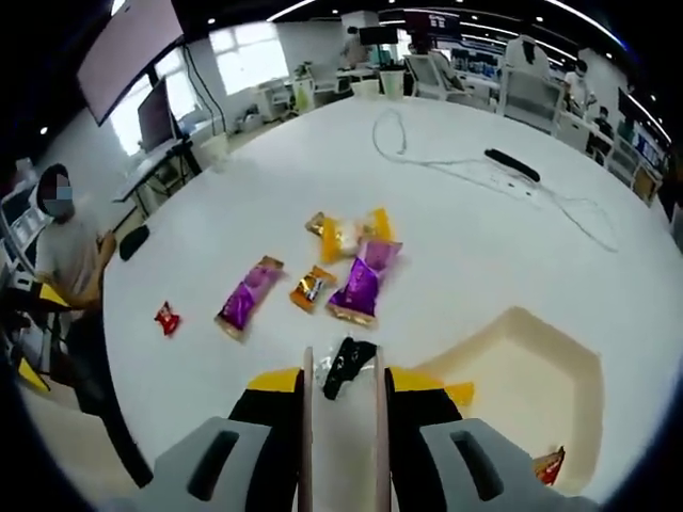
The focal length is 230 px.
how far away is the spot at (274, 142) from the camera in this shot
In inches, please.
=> 20.2 in
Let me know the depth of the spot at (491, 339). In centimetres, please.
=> 14.0 cm
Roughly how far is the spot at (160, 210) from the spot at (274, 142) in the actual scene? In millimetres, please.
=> 353 mm
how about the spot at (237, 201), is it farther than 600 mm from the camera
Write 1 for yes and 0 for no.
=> 0
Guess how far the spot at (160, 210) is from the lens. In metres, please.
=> 0.426 m
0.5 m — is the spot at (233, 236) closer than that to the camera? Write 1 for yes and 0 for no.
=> 1
